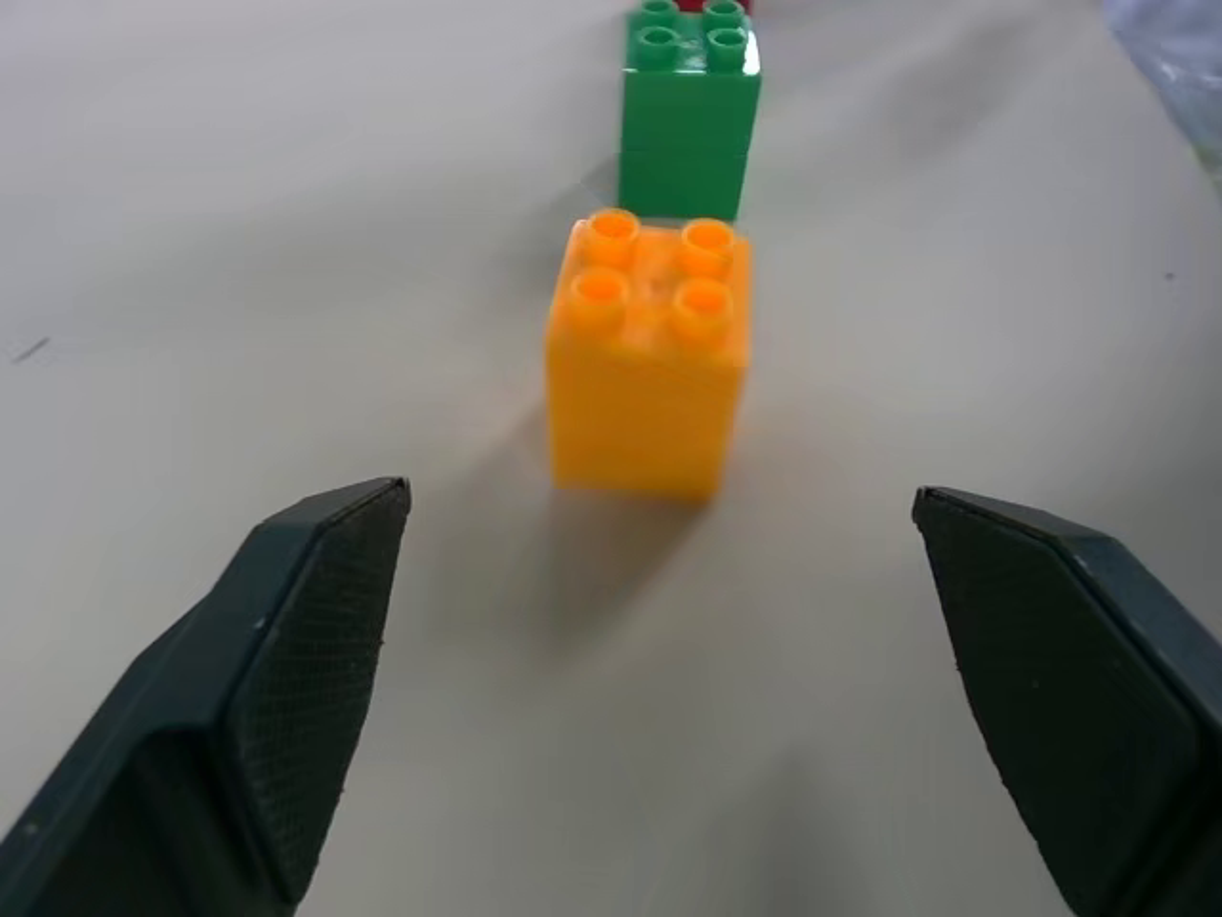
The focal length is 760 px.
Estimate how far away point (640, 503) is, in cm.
13.9
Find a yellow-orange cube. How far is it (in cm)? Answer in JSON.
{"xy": [652, 304], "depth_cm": 12.3}
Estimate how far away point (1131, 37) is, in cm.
24.9
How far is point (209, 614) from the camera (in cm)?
6.3
